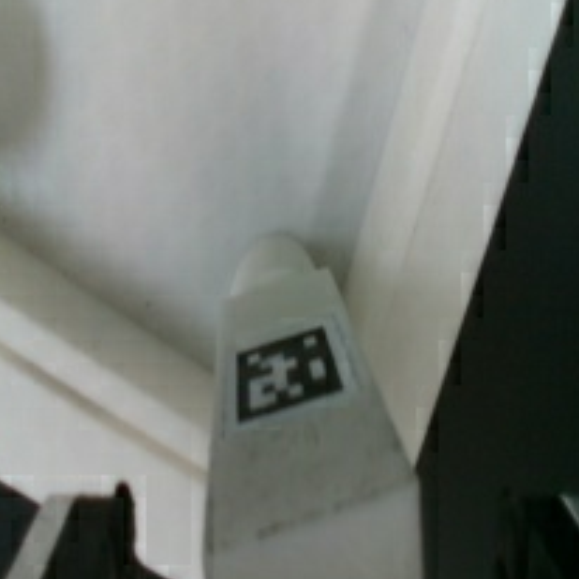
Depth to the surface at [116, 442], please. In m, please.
Seen from the camera, the surface at [116, 442] lies at a depth of 0.126m.
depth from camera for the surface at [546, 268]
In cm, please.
The range from the camera to the surface at [546, 268] is 16.2cm.
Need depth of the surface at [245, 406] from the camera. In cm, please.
Looking through the camera, the surface at [245, 406] is about 8.6cm away.
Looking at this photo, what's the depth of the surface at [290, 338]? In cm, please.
In camera coordinates, the surface at [290, 338] has a depth of 10.0cm.
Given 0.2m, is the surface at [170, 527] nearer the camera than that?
Yes.
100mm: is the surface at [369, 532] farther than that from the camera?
No.
